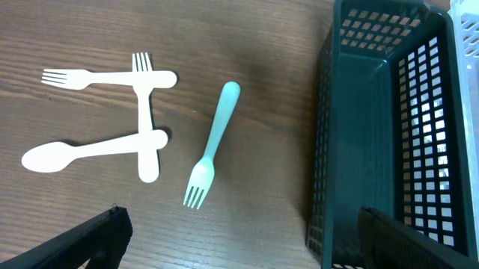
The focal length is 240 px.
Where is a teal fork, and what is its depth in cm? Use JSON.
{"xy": [202, 176], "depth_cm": 27.9}
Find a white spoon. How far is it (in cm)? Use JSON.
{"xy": [50, 157], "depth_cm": 27.0}
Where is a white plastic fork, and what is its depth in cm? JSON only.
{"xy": [67, 78], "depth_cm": 30.0}
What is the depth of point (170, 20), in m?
0.333
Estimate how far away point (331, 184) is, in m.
0.206
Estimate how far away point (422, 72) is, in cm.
27.7
